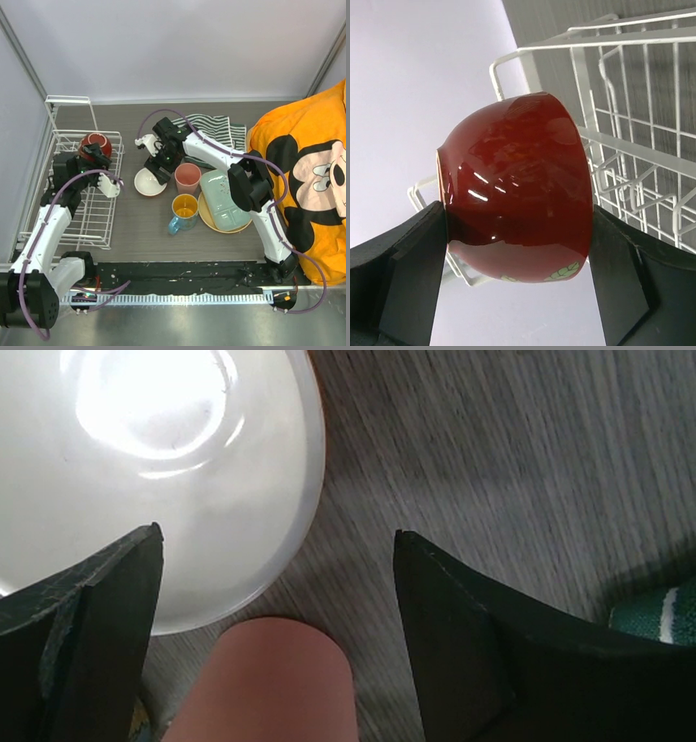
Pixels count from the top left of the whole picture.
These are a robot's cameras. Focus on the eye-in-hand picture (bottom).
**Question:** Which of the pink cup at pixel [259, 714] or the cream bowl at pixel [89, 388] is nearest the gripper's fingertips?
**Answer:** The pink cup

